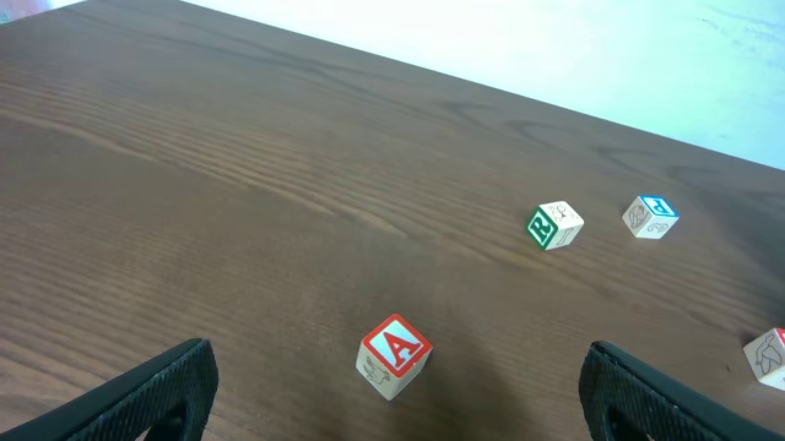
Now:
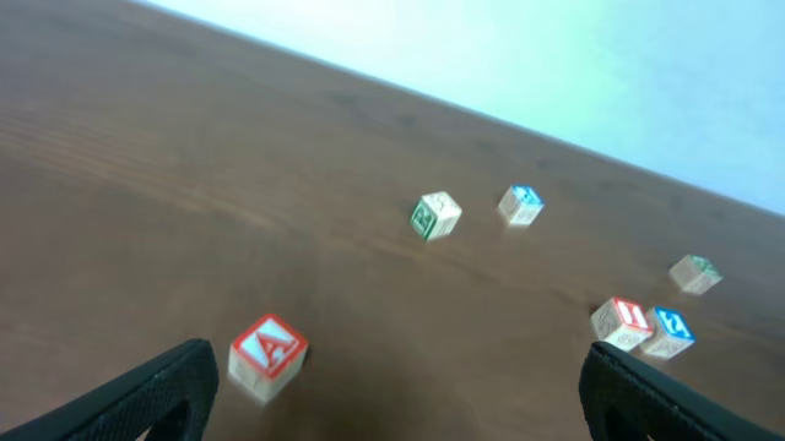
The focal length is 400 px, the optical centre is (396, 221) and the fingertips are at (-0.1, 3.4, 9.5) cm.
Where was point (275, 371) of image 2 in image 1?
[401, 370]
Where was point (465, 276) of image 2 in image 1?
[587, 291]
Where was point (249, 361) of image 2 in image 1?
[378, 359]
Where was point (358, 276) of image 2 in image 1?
[475, 284]
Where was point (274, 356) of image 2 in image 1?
[401, 356]
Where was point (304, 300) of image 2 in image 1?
[424, 304]
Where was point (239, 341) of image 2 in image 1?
[368, 338]
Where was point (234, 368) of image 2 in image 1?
[362, 364]
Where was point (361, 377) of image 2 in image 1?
[480, 386]
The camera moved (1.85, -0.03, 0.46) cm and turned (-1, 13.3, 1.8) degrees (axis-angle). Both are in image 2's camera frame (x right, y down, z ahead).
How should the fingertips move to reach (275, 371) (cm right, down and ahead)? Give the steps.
In image 1: (401, 370)
Lens distortion: small
With the camera's turn undone = (401, 370) rotated by (1, -13.3, -1.8) degrees = (312, 367)
Parallax in x = 312 - 275 = 37 px
Pixels from centre = 312 - 396 = -84 px
Depth = (focal length · move right - pixels from centre · move ahead) / parallax = (400 · 1.85 - (-84) · 0.46) / 37 = (740 - (-38.64)) / 37 = 778.64 / 37 = 21.0 cm
Right of the camera = (x - centre x) · depth / focal length = (275 - 396) · 21.0 / 400 = -6.4 cm
Down from the camera = (y - centre y) · depth / focal length = (371 - 221) · 21.0 / 400 = 7.9 cm
From the fingertips = (right, down, depth) - fingertips = (-6.4, 7.9, 21.0) - (-0.1, 3.4, 9.5) = (-6.3, 4.5, 11.5) cm
Between the fingers? no
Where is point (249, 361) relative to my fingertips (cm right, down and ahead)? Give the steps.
In image 1: (378, 359)
Lens distortion: small
With the camera's turn undone = (378, 359) rotated by (1, -13.3, -1.8) degrees = (287, 358)
Parallax in x = 287 - 249 = 38 px
Pixels from centre = 287 - 396 = -109 px
Depth = (focal length · move right - pixels from centre · move ahead) / parallax = (400 · 1.85 - (-109) · 0.46) / 38 = (740 - (-50.14)) / 38 = 790.14 / 38 = 20.8 cm
Right of the camera = (x - centre x) · depth / focal length = (249 - 396) · 20.8 / 400 = -7.6 cm
Down from the camera = (y - centre y) · depth / focal length = (361 - 221) · 20.8 / 400 = 7.3 cm
From the fingertips = (right, down, depth) - fingertips = (-7.6, 7.3, 20.8) - (-0.1, 3.4, 9.5) = (-7.5, 3.9, 11.3) cm
Between the fingers? no
